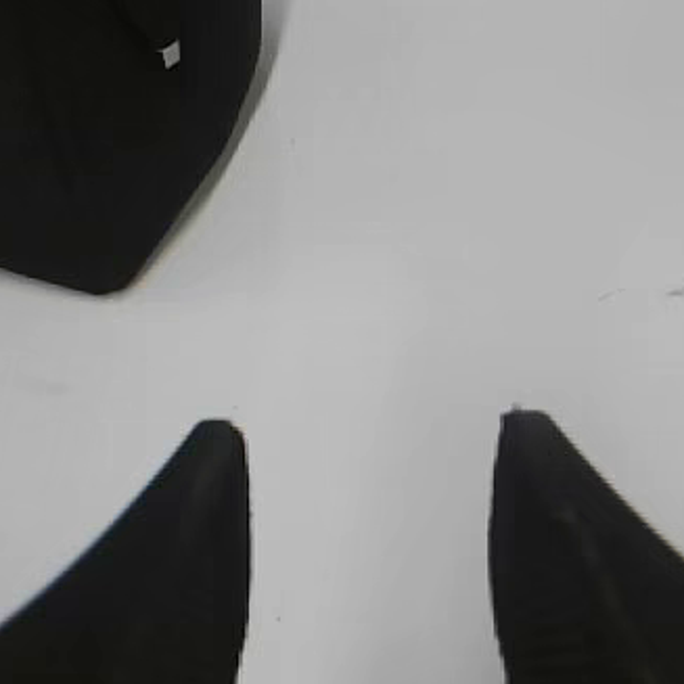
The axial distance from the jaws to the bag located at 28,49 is 22cm.
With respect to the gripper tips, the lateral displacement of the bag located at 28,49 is 10cm left.
